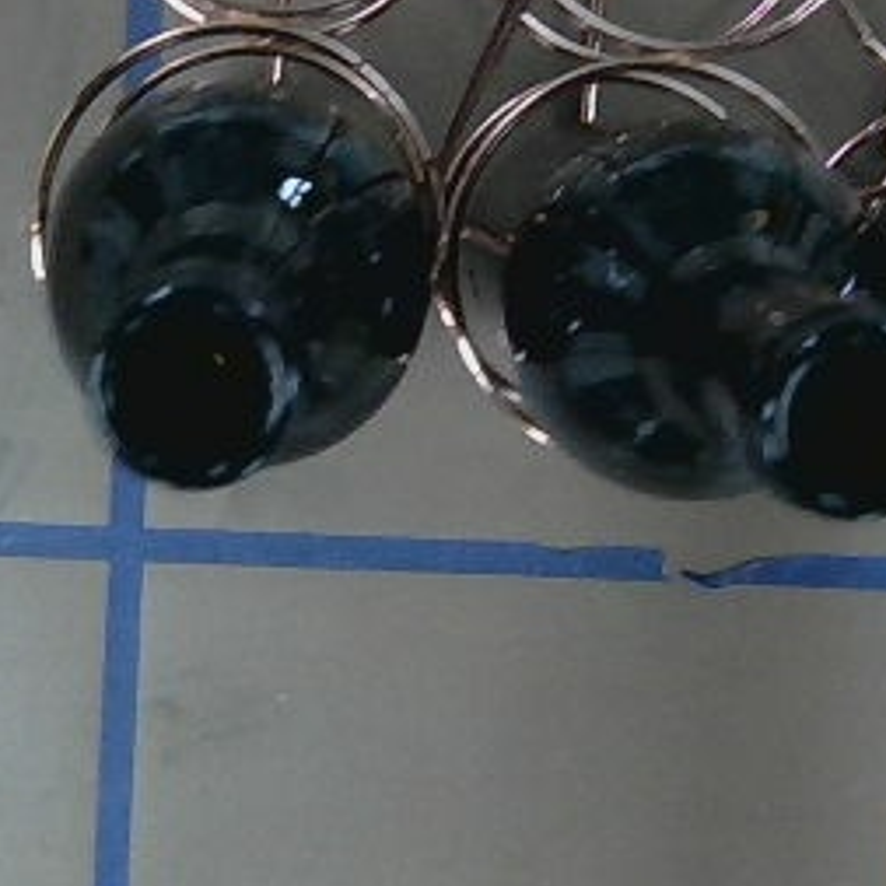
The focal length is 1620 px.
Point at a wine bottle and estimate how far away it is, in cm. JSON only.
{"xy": [288, 197], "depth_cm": 28.1}
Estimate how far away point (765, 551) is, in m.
0.468
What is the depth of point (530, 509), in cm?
46.4
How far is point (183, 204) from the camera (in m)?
0.280
